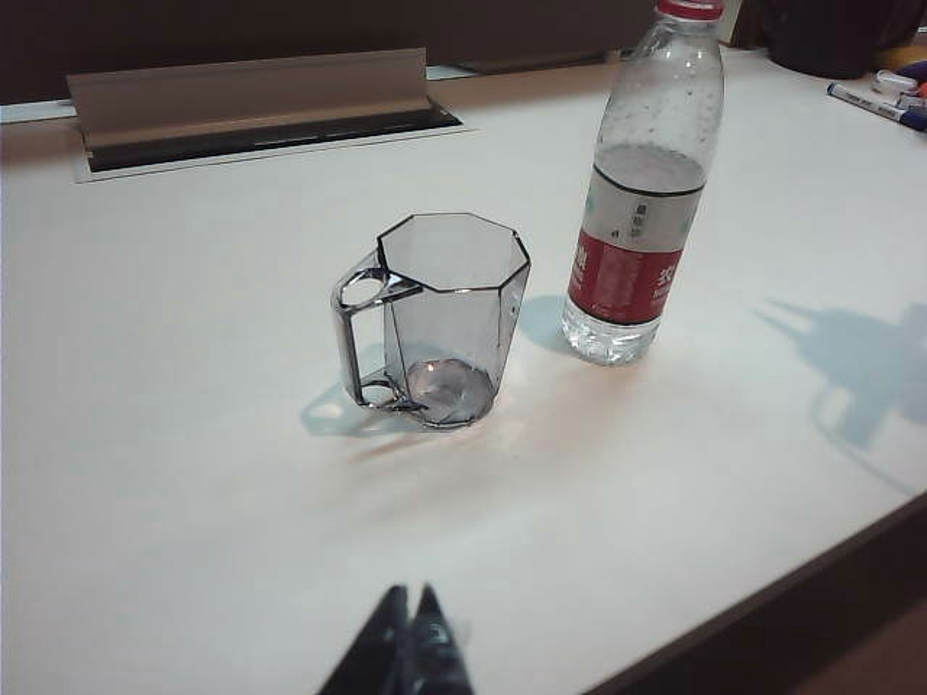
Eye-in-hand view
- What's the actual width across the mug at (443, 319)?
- I'd put it at 98 mm.
